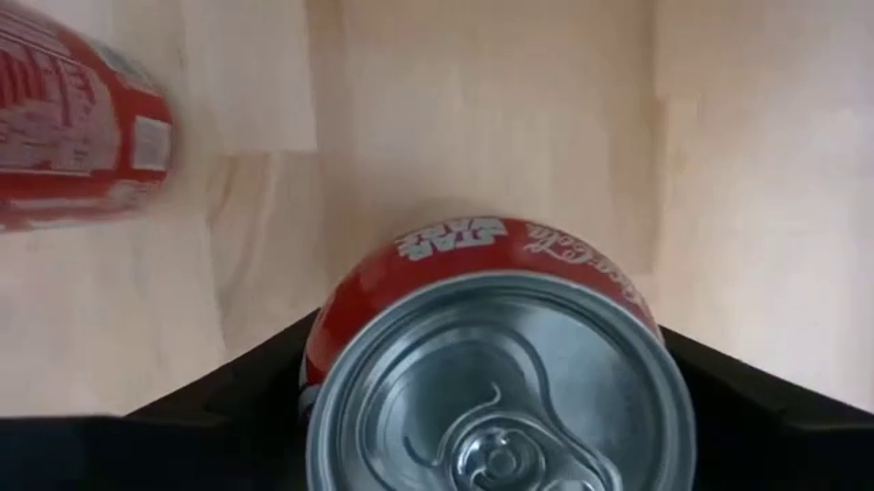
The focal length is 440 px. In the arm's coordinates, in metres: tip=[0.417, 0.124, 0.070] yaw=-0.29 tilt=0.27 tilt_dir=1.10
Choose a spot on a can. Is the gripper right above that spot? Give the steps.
Can: at (493, 381)
Where the gripper would land: (477, 322)
Gap right in the picture: about -0.004 m
Gap up in the picture: about 0.002 m
Picture right, in the arm's axes = (cos(yaw), sin(yaw)) = (cos(-0.29), sin(-0.29)) = (0.958, -0.286)
Picture up, in the arm's axes = (-sin(yaw), cos(yaw)) = (0.286, 0.958)
Move = gap right * picture right + gap up * picture up = -0.004 * (0.958, -0.286) + 0.002 * (0.286, 0.958) = (-0.003, 0.003) m
Goal = tip + move = (0.417, 0.124) + (-0.003, 0.003) = (0.414, 0.127) m
Length of the move = sqrt((-0.003)^2 + 0.003^2) = 0.004 m
Lined up (within 0.02 m)? 0.004 < 0.02, so yes
